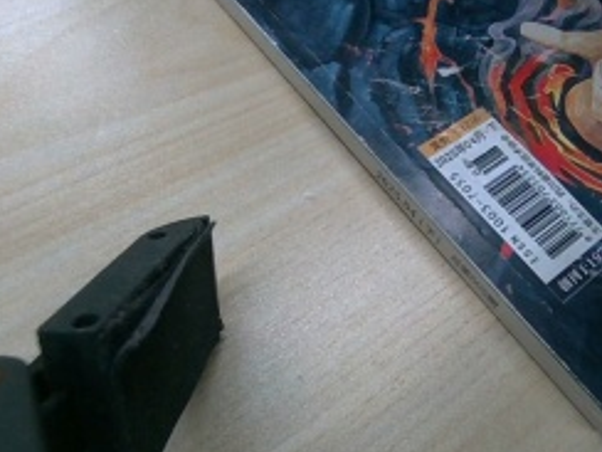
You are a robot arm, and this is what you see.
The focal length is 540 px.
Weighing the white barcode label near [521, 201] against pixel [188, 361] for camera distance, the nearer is pixel [188, 361].
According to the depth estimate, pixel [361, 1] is 5.4 inches from the camera.
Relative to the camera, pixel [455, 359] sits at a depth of 4.0 inches.
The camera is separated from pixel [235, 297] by 4.3 inches.
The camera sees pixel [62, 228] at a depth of 4.7 inches.
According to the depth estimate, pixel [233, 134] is 5.0 inches from the camera.
